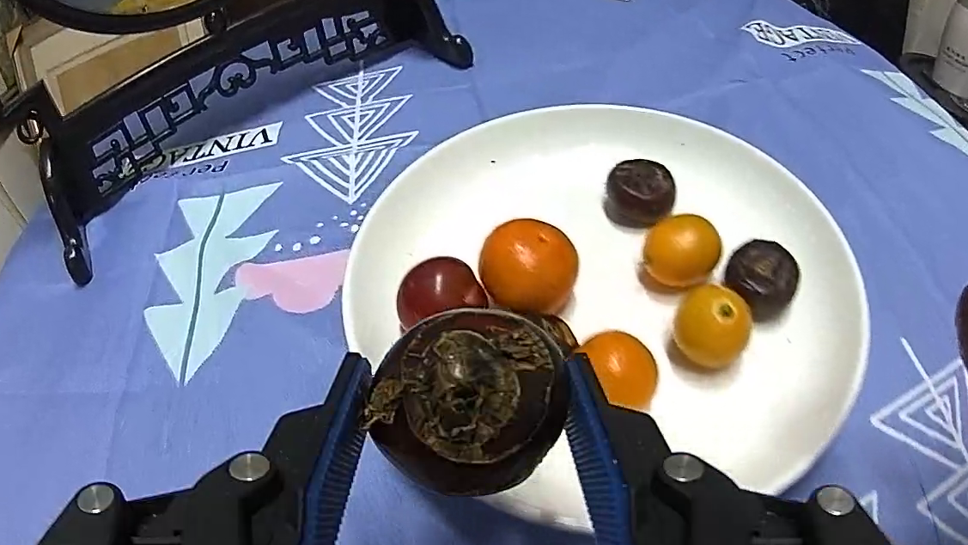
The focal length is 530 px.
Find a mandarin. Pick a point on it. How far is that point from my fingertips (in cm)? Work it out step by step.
Where the fingertips would meet: at (463, 374), depth ≈ 13.1 cm
Mandarin: at (526, 266), depth ≈ 22.8 cm
Ahead = object depth - fingertip depth = 22.8 - 13.1 = 9.7 cm
Right of the fingertips ≈ 2.7 cm
Down from the fingertips ≈ -2.2 cm
Straight-line distance = √(ahead² + right² + down²) = √(9.7² + 2.7² + (-2.2)²) = 10.3 cm
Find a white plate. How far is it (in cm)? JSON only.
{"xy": [760, 418], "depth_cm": 19.6}
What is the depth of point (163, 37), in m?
1.015
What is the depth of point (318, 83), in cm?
47.7
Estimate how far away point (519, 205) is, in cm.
30.8
